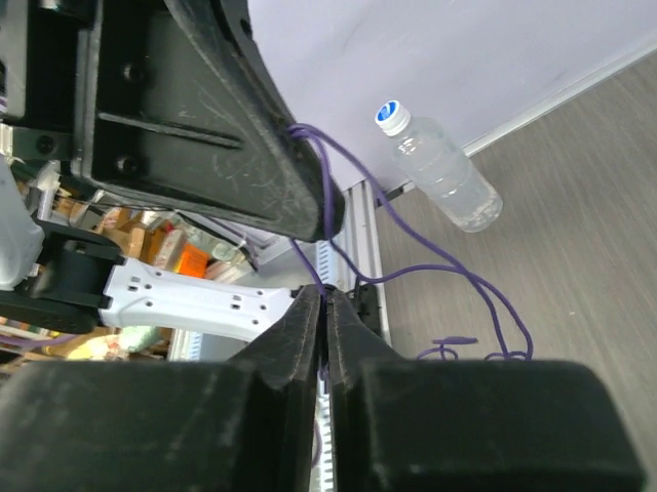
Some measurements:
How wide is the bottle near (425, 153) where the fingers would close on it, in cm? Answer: 6.2 cm
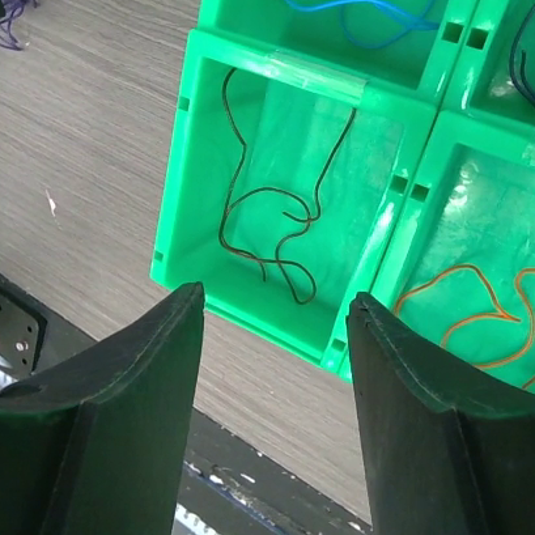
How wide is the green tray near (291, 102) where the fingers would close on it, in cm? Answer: 11.7 cm
